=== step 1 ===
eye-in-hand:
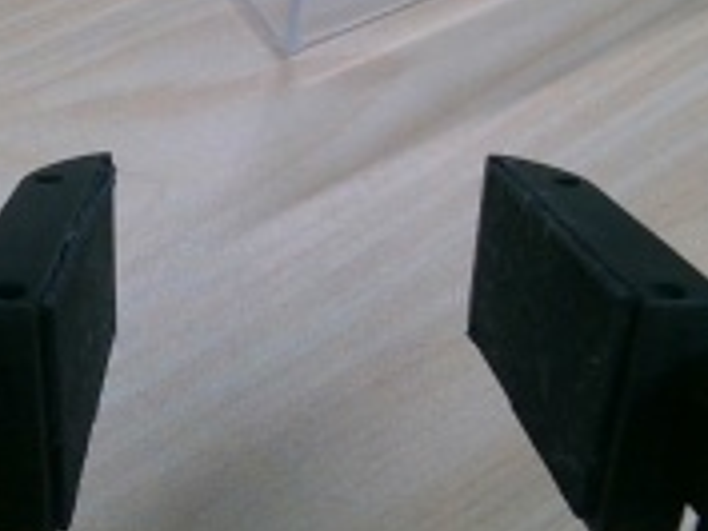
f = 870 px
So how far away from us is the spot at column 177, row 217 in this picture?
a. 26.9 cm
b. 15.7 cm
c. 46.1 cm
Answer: b.
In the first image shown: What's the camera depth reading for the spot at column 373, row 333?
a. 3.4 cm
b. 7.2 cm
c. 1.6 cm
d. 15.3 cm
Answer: d.
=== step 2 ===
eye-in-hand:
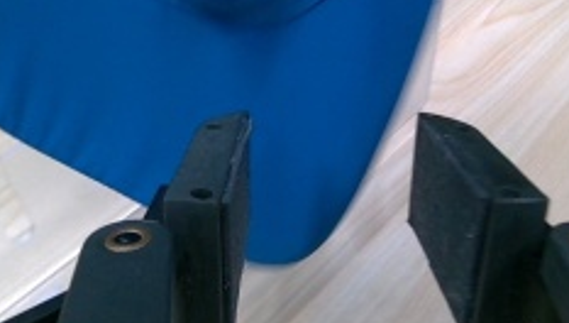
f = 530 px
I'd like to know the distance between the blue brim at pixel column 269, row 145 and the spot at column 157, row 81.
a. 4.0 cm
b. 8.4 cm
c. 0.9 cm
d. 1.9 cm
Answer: a.
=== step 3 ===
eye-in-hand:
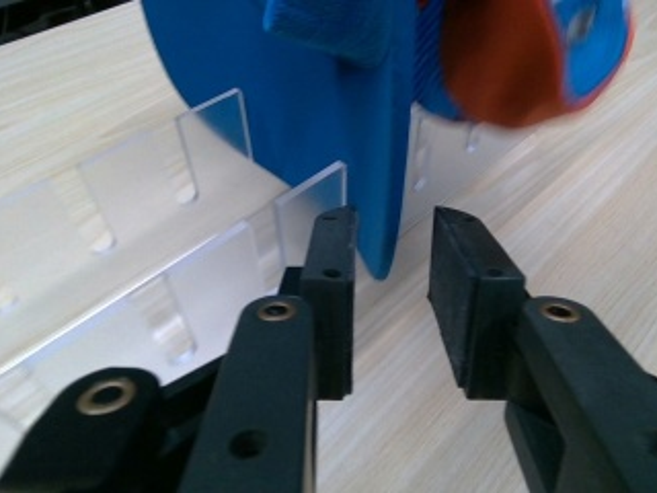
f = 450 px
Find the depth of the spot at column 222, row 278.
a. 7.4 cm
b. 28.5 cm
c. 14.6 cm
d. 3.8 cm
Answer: c.
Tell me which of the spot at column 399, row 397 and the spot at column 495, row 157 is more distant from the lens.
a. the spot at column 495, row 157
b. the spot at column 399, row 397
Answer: a.
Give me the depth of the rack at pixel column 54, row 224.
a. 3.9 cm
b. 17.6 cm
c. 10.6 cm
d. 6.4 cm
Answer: b.
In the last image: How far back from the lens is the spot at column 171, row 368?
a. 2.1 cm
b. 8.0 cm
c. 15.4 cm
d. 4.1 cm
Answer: c.
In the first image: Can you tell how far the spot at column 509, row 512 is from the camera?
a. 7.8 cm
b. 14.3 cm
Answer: b.
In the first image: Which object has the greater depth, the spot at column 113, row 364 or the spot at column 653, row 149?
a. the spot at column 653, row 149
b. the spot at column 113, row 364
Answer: a.
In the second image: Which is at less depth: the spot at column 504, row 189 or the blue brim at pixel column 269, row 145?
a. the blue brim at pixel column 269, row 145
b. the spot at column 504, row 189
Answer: b.
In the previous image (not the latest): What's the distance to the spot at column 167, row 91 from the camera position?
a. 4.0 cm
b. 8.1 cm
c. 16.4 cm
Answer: c.
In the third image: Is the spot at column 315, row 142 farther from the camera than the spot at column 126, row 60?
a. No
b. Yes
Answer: a.
